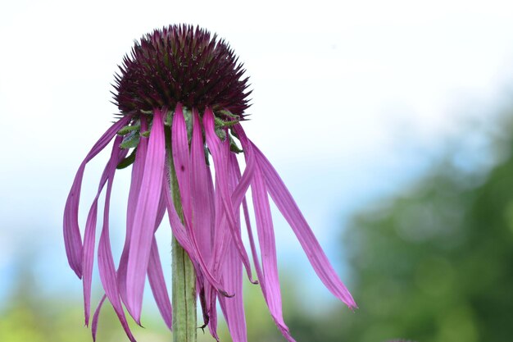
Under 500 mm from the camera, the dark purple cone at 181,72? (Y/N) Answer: Y
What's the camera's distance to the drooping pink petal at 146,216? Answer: about 274 mm
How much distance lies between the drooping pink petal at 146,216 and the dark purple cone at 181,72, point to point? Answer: about 45 mm
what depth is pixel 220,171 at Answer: about 281 mm
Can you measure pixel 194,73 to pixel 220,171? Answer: about 32 mm
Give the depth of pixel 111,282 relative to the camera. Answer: about 283 mm
